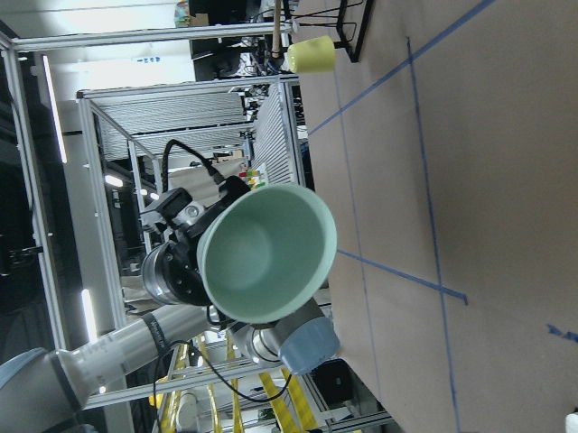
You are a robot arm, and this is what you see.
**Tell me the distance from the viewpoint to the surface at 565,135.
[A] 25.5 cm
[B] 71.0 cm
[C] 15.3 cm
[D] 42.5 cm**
[D] 42.5 cm

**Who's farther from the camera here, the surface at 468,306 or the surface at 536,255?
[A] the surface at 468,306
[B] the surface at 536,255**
[A] the surface at 468,306

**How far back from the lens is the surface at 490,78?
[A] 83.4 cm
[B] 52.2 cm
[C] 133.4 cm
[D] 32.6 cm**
[B] 52.2 cm

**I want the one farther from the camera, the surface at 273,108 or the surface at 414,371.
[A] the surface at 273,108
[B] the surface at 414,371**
[A] the surface at 273,108

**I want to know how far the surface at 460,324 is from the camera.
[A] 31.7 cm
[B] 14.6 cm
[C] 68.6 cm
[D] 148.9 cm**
[C] 68.6 cm

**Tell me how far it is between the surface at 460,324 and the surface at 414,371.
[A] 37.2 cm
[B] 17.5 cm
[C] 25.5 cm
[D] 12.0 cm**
[C] 25.5 cm

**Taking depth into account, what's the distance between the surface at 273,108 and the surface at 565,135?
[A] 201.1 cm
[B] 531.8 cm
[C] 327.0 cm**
[A] 201.1 cm

